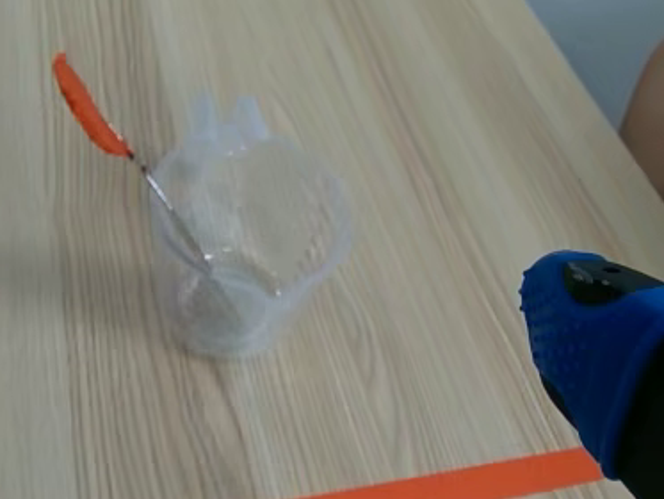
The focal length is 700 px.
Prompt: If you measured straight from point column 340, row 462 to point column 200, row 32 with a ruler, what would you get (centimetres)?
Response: ~33.2 centimetres

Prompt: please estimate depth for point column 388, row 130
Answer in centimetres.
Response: Roughly 51.8 centimetres.

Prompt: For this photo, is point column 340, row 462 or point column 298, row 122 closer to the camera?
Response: point column 340, row 462

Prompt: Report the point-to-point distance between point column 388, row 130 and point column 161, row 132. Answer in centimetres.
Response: approx 16.9 centimetres

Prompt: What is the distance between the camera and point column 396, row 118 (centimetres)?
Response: Around 53.0 centimetres.

